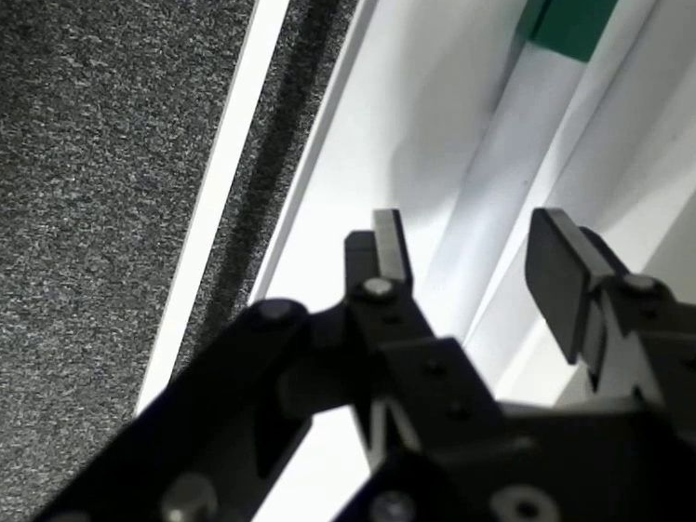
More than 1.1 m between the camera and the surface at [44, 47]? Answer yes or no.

No

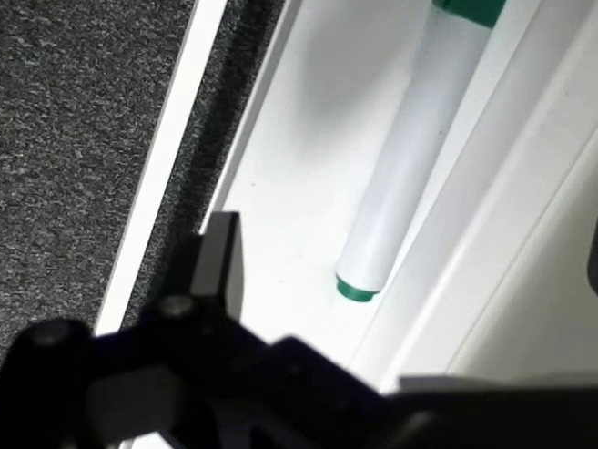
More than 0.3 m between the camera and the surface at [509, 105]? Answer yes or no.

No

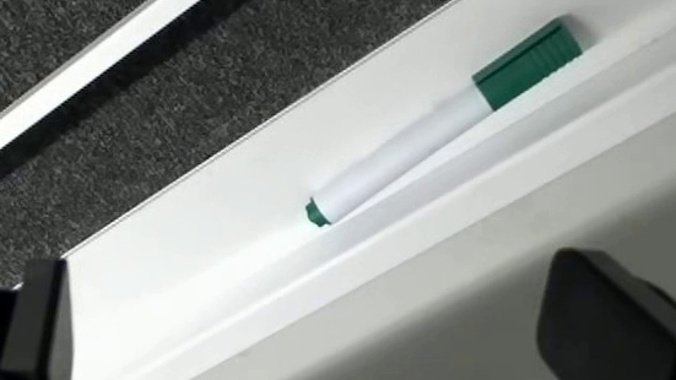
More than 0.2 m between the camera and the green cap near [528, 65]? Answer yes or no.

Yes

